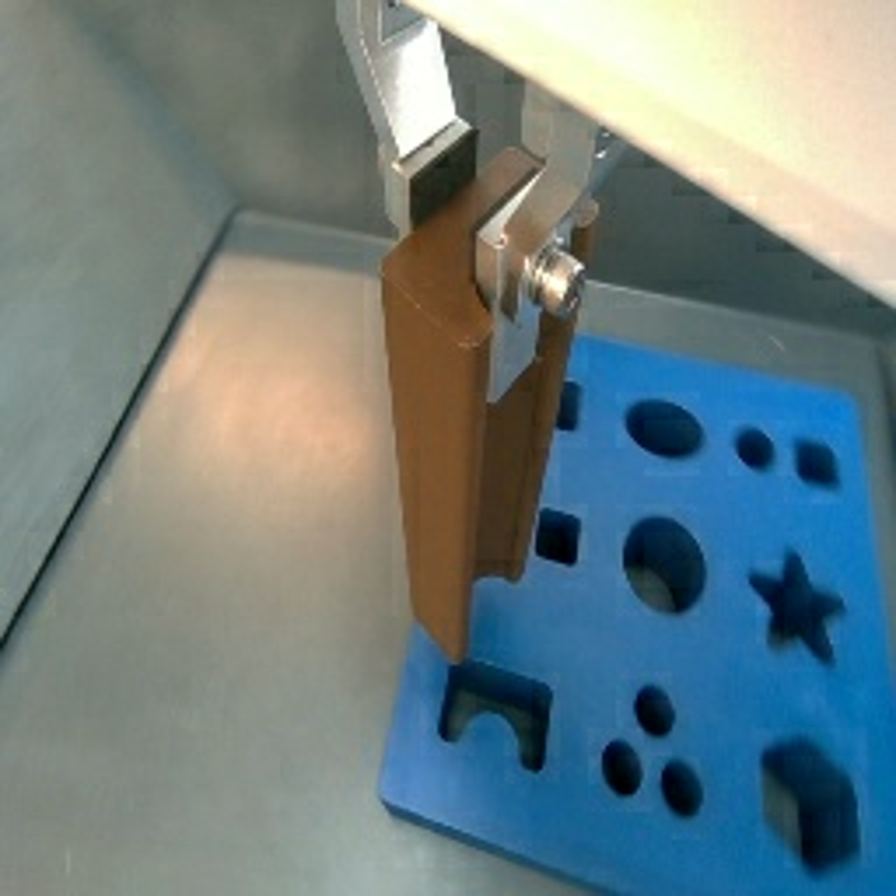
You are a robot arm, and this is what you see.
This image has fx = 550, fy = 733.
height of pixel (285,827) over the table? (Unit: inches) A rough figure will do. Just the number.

0

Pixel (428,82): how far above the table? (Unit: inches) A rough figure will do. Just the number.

10

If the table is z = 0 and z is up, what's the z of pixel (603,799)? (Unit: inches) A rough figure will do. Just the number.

2

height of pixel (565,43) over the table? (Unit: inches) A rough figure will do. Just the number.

11

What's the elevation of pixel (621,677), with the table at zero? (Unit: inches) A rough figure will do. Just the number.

2

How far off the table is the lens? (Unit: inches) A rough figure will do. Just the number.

13

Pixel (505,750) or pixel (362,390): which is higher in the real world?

pixel (505,750)

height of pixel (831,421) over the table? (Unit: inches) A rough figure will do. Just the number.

2

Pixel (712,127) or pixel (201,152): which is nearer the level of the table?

pixel (201,152)

